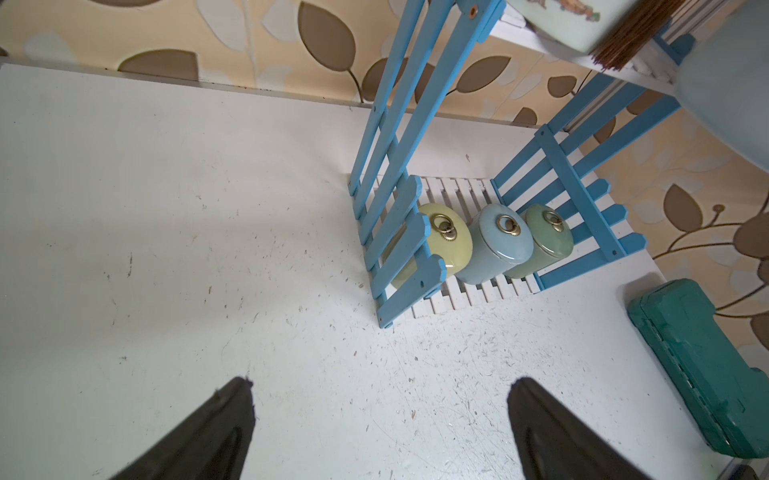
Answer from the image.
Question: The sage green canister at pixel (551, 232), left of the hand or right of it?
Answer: right

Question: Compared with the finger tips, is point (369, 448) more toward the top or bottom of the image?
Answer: bottom

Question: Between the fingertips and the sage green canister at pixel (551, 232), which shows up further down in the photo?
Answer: the fingertips

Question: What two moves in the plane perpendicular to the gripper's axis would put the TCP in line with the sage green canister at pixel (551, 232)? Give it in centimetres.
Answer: right 22.2 centimetres, down 6.6 centimetres

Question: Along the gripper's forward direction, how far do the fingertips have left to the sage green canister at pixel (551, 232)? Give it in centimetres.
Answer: 25.8 centimetres

